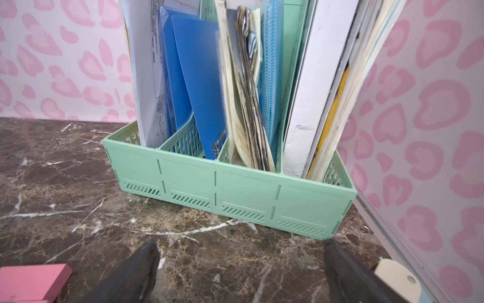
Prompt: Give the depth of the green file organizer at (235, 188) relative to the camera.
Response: 22.1 centimetres

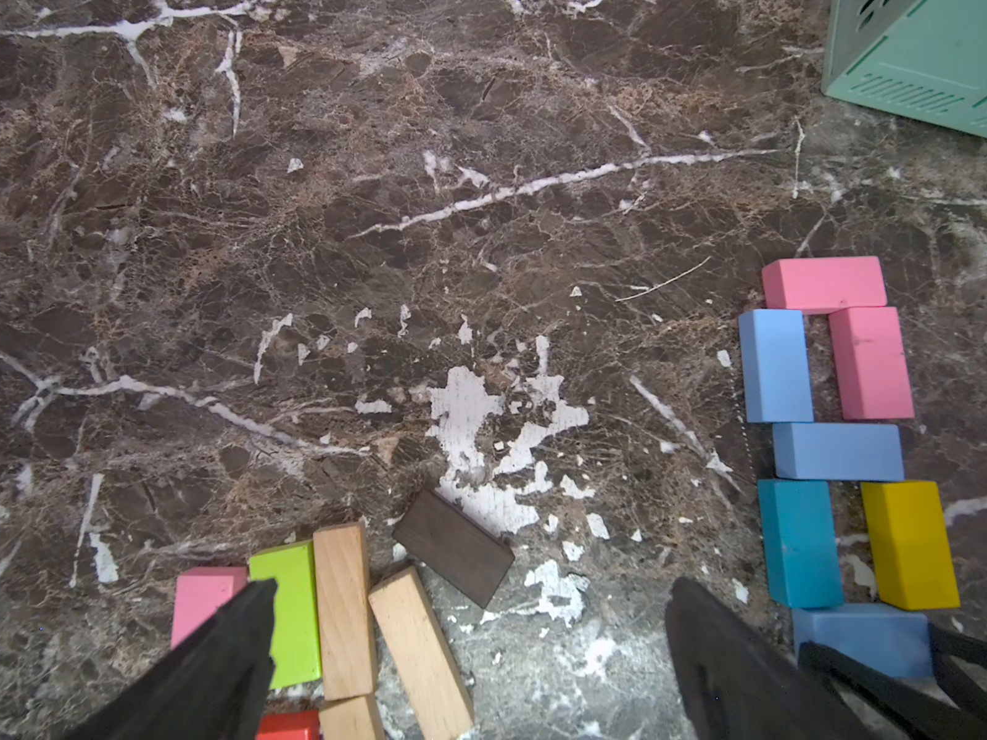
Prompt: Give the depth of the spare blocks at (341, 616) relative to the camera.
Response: 20.8 centimetres

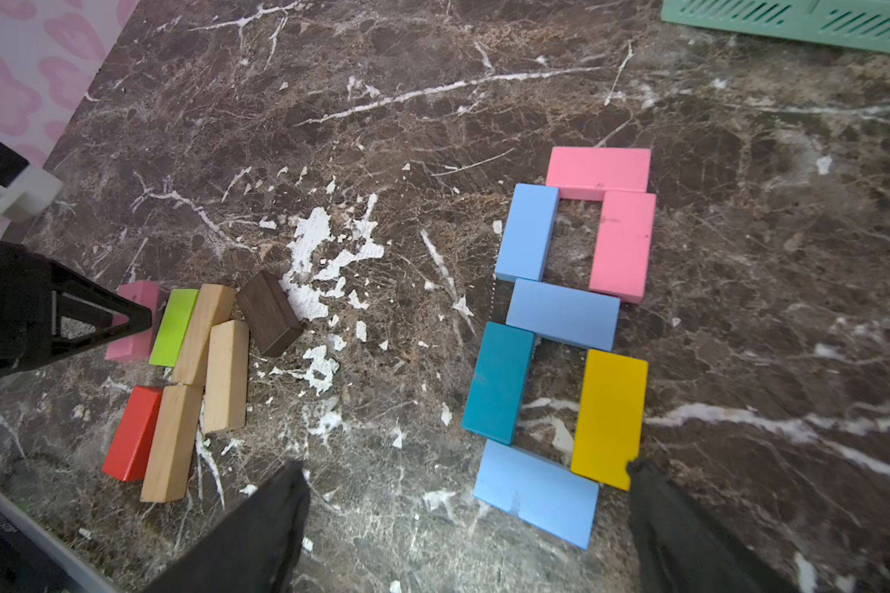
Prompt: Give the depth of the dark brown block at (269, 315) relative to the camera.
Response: 26.4 centimetres

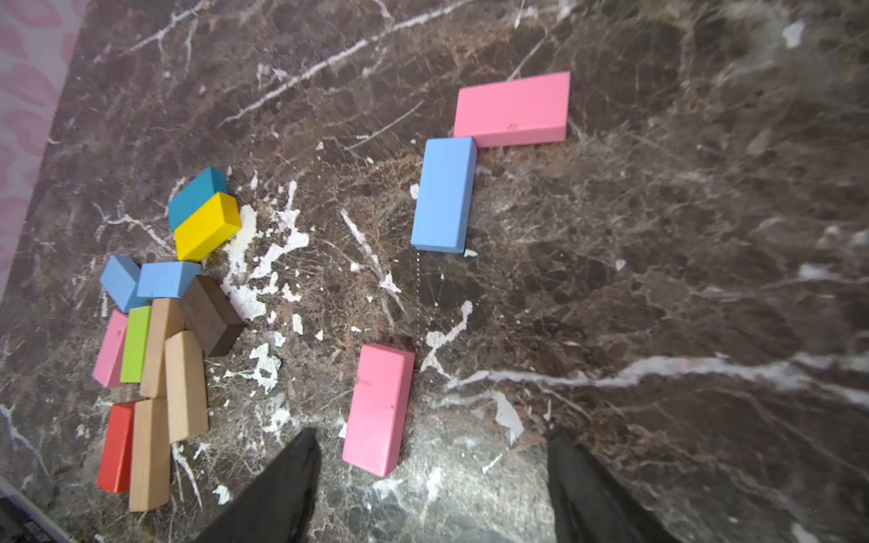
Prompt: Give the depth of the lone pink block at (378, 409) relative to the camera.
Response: 16.8 centimetres

